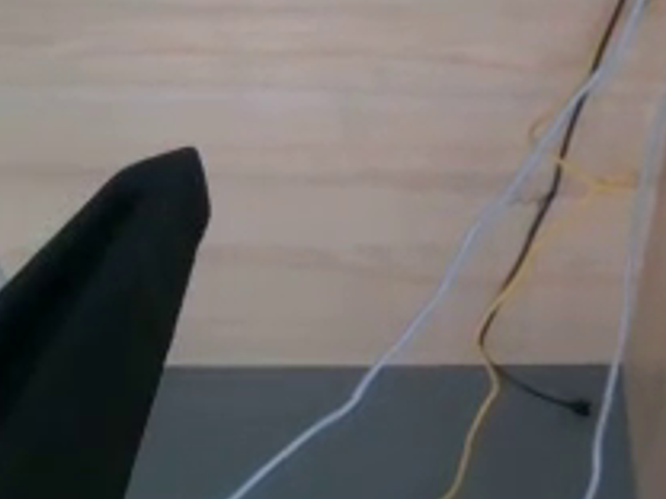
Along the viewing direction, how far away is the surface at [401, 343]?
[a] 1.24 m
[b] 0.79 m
[a] 1.24 m

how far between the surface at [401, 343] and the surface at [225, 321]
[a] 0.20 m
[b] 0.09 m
[a] 0.20 m

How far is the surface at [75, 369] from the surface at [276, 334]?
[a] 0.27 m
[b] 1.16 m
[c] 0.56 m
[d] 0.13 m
[b] 1.16 m

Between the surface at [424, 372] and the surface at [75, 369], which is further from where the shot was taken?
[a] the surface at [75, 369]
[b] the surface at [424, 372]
[b] the surface at [424, 372]

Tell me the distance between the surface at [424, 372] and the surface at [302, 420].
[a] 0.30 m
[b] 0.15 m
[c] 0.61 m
[b] 0.15 m

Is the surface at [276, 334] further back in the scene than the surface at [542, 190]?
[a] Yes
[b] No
[a] Yes

